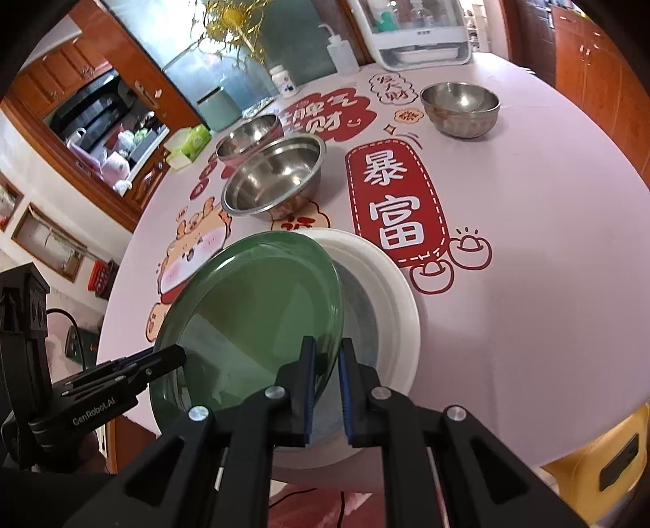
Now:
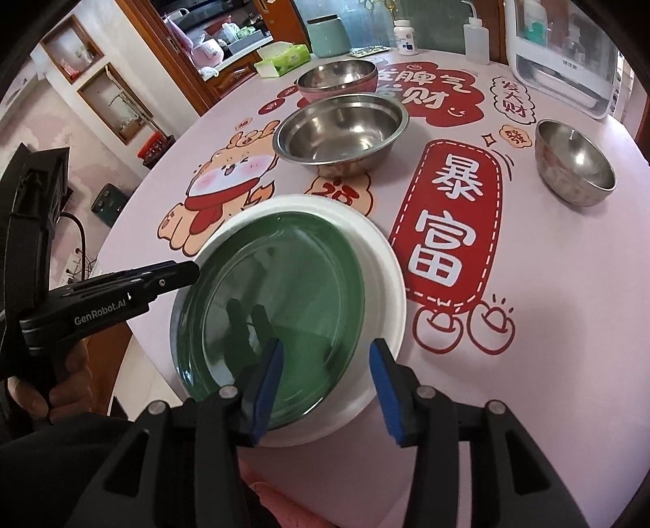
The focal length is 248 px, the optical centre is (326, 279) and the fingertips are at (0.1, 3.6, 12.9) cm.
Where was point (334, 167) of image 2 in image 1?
[283, 206]
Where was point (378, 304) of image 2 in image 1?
[377, 281]
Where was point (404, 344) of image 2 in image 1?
[416, 299]
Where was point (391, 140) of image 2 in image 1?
[318, 166]
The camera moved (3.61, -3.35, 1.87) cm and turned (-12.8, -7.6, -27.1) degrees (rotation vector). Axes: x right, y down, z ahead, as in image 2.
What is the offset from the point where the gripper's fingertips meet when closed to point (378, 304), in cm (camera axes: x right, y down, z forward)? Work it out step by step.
Match in image 1: (377, 281)
Lens distortion: small
Corrected for the turn = (377, 281) rotated by (12.8, 7.6, 27.1) degrees = (419, 258)
Shift in y = 258 − 304 = -46 px
Pixels from centre = 258 − 279 = -21 px
Depth = (focal length × move down − pixels from centre × move ahead) / shift = (248 × (-3.35) − (-21) × 1.87) / (-46) = (-830.8 − (-39.27)) / (-46) = -791.53 / (-46) = 17.2 cm
Right of the camera = (x − centre x) × depth / focal length = (378 − 326) × 17.2 / 248 = 3.6 cm
Down from the camera = (y − centre y) × depth / focal length = (304 − 279) × 17.2 / 248 = 1.7 cm
Offset = (right, down, depth) − fingertips = (3.6, 1.7, 17.2) − (0.1, 3.6, 12.9) = (3.5, -1.9, 4.3) cm
Between the fingers? no
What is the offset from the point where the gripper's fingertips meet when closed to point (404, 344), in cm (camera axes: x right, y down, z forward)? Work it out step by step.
Match in image 1: (416, 299)
Lens distortion: small
Corrected for the turn = (416, 299) rotated by (12.8, 7.6, 27.1) degrees = (446, 294)
Shift in y = 294 − 344 = -50 px
Pixels from centre = 294 − 279 = 15 px
Depth = (focal length × move down − pixels from centre × move ahead) / shift = (248 × (-3.35) − 15 × 1.87) / (-50) = (-830.8 − 28.05) / (-50) = -858.85 / (-50) = 17.2 cm
Right of the camera ≈ 5.8 cm
Down from the camera ≈ 4.7 cm
Offset = (right, down, depth) − fingertips = (5.8, 4.7, 17.2) − (0.1, 3.6, 12.9) = (5.7, 1.1, 4.3) cm
Between the fingers? no
